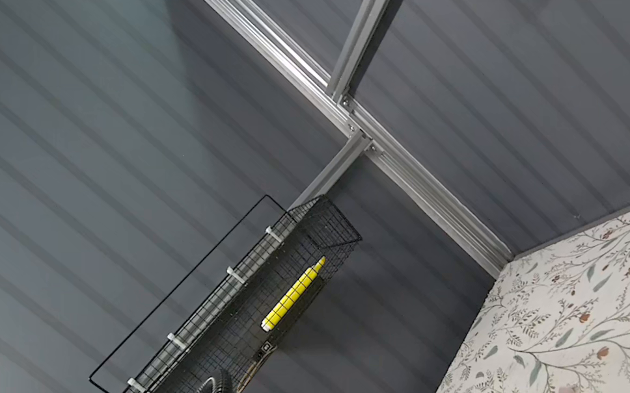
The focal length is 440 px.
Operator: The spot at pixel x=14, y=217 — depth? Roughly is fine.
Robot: 71 centimetres
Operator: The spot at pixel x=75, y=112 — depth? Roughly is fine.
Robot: 79 centimetres
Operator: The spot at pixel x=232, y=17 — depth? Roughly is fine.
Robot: 91 centimetres
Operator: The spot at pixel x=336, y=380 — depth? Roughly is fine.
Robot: 71 centimetres
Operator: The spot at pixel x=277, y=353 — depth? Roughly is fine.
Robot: 71 centimetres
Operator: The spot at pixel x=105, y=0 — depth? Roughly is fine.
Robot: 87 centimetres
